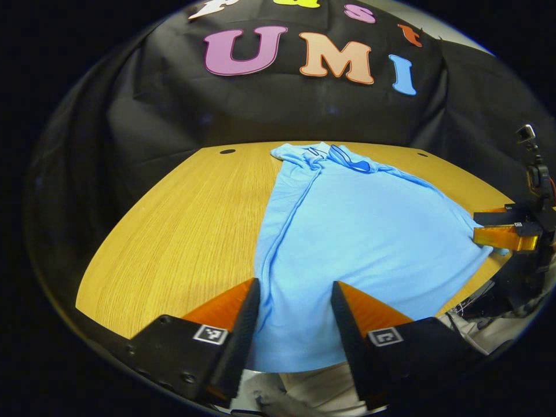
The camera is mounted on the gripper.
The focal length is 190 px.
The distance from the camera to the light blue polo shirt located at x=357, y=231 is 20.6 centimeters.
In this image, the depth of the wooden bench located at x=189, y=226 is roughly 23.5 centimeters.
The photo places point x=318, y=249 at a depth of 18.8 centimeters.
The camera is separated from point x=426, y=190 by 27.8 centimeters.
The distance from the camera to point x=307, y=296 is 13.9 centimeters.
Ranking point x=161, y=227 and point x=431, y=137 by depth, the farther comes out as point x=431, y=137.
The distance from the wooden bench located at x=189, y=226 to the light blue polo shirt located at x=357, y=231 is 22.0 centimeters.
